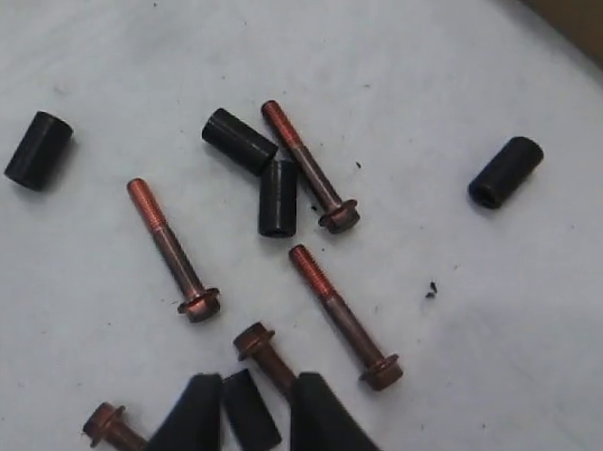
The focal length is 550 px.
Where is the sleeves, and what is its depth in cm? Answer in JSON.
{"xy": [37, 149], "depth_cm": 24.9}
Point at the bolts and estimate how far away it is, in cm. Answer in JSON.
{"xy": [173, 250], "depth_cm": 24.5}
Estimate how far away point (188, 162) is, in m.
0.265
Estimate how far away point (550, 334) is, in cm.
25.9
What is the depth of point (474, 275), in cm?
26.2
